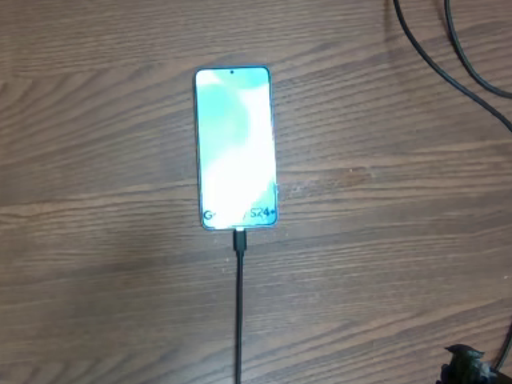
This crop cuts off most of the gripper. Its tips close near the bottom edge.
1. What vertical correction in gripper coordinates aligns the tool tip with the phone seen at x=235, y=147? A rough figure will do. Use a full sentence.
The TCP, moving up or down in gripper coordinates to center on the phone seen at x=235, y=147, needs to go 4 cm down.
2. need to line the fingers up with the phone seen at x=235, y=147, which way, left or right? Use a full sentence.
With respect to the fingers, the phone seen at x=235, y=147 is located on the right.
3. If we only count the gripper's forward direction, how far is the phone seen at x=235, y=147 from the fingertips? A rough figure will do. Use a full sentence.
The axial distance from the jaws to the phone seen at x=235, y=147 is 35 cm.
